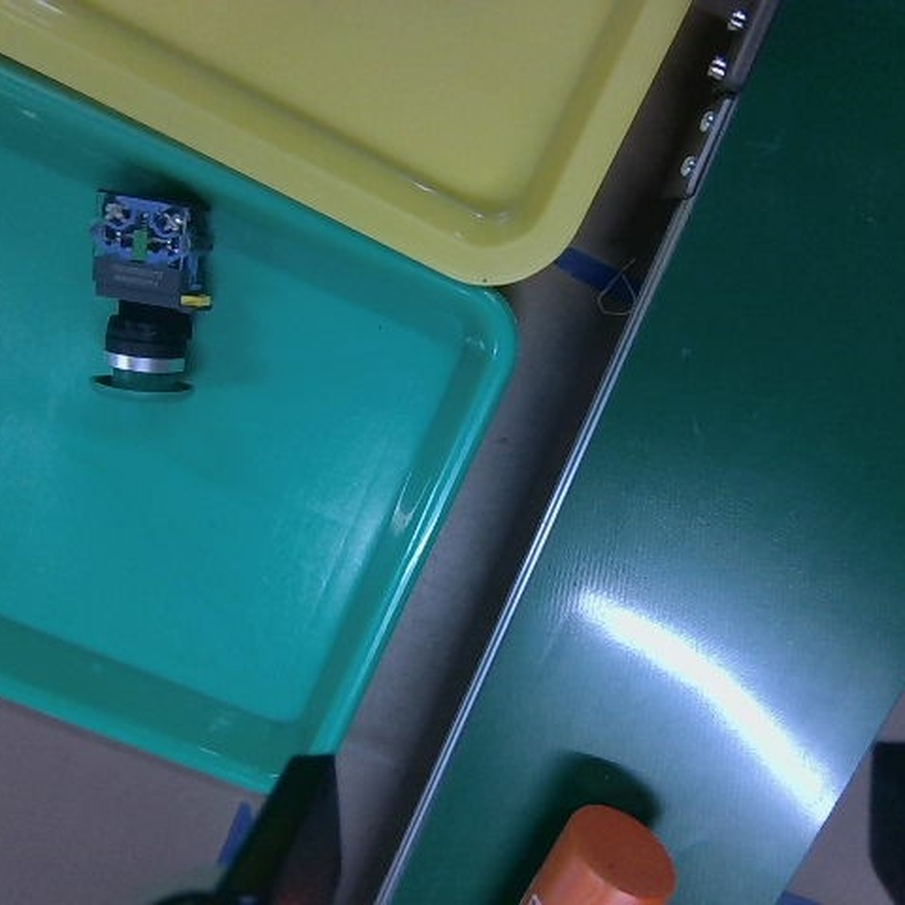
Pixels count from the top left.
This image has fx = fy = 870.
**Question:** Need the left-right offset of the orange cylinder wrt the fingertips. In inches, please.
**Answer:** 0.6 inches to the right.

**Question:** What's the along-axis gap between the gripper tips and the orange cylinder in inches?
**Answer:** 6.0 inches.

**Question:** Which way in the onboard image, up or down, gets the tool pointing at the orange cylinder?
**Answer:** Down.

